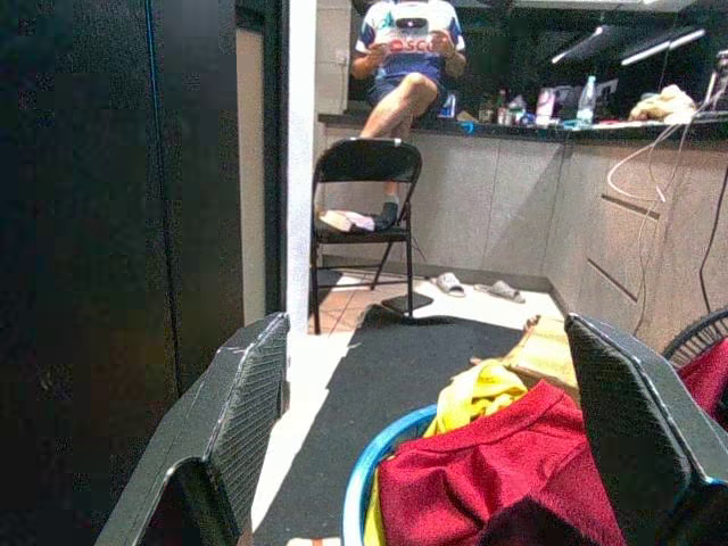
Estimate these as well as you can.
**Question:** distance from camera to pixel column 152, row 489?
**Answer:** About 6.4 cm

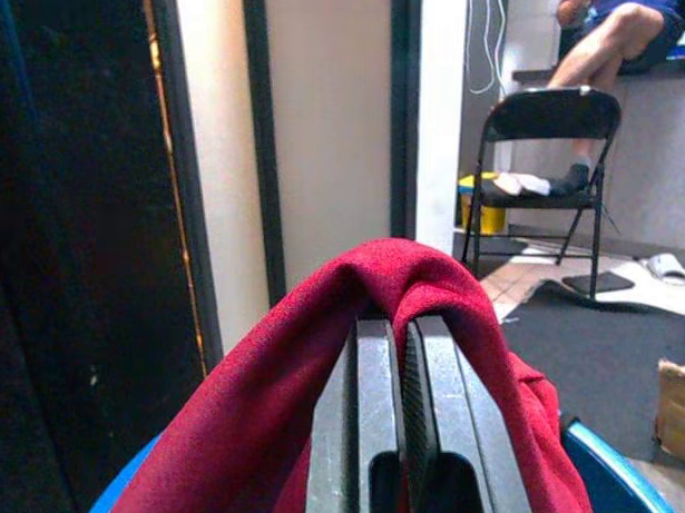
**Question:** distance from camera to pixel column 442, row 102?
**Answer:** About 108.3 cm

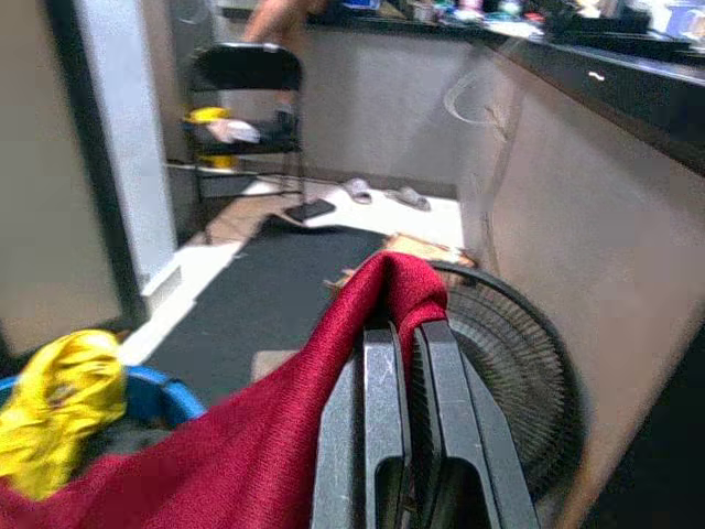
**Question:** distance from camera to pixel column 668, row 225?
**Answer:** About 41.6 cm

